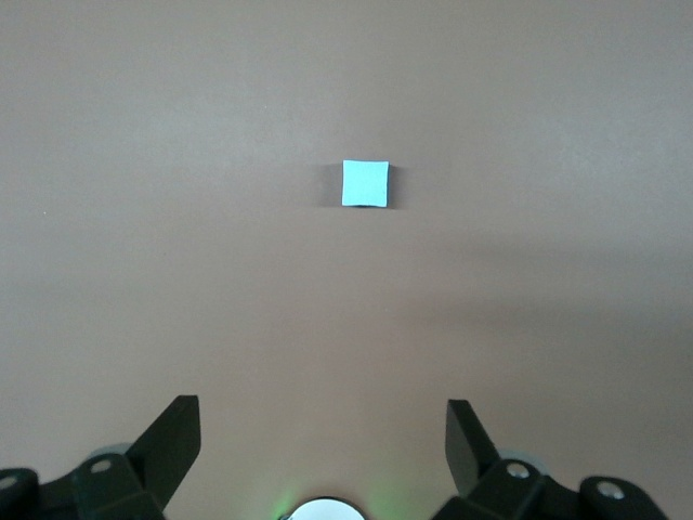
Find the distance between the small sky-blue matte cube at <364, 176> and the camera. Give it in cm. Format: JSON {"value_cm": 55.3}
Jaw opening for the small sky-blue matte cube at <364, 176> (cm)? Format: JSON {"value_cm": 5.7}
